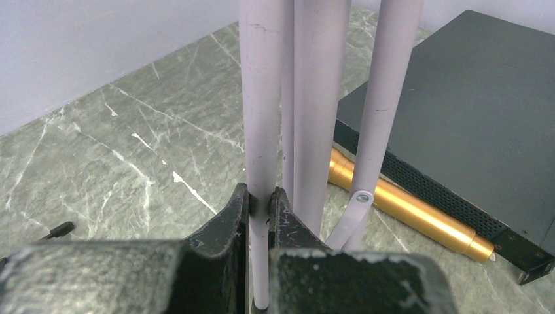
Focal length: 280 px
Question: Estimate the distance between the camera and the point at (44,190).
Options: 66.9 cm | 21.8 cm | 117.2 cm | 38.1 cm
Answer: 38.1 cm

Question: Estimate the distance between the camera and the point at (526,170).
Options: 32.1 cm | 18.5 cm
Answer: 32.1 cm

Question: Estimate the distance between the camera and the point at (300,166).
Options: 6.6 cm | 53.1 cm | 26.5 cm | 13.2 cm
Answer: 13.2 cm

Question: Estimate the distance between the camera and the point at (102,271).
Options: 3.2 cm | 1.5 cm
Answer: 3.2 cm

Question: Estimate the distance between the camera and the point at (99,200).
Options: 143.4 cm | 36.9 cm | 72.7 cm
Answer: 36.9 cm

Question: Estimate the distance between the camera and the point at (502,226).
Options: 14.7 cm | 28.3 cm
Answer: 28.3 cm

